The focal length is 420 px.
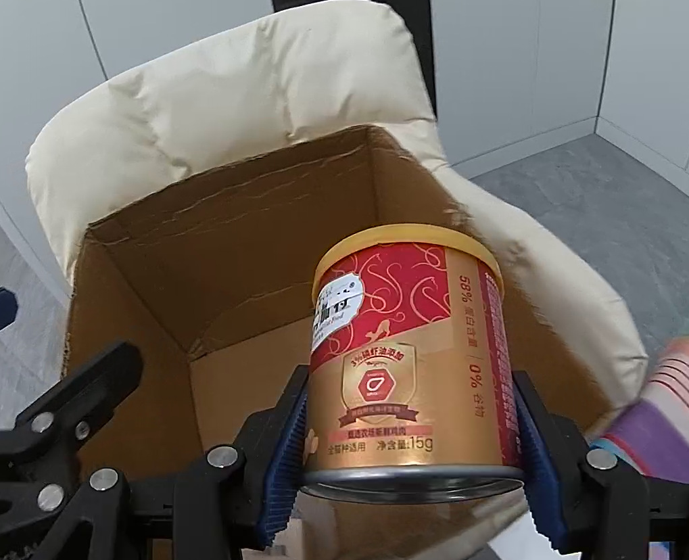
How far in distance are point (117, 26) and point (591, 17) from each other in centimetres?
133.5

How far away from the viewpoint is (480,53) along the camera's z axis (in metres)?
0.961

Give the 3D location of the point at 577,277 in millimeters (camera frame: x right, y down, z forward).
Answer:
(200, -1, 319)

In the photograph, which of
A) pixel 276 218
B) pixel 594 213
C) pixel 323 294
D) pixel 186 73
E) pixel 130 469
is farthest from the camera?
pixel 594 213

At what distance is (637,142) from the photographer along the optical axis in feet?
3.795

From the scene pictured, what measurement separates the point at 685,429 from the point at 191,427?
476 mm

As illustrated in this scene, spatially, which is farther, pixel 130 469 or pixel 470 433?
pixel 130 469

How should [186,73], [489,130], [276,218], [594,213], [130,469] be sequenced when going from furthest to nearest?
1. [489,130]
2. [594,213]
3. [186,73]
4. [276,218]
5. [130,469]

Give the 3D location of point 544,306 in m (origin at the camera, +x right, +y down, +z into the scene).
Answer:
(0.180, 0.024, 0.346)

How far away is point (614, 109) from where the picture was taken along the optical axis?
1.194 m

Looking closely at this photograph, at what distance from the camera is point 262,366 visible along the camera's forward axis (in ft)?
1.464

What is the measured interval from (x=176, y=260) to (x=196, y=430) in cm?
17.3

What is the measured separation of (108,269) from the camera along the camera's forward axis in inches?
12.94

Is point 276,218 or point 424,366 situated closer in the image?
point 424,366

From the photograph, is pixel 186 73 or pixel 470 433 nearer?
pixel 470 433

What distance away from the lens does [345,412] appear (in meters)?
0.083

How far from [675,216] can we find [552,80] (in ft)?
1.961

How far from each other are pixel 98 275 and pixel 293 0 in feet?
2.328

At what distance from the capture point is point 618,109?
3.863 ft

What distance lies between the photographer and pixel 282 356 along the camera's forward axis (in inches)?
17.70

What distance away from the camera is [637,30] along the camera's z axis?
922 millimetres

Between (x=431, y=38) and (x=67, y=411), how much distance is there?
1.051 meters

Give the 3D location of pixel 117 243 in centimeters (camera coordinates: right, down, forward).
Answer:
(-20.5, -3.0, 33.3)
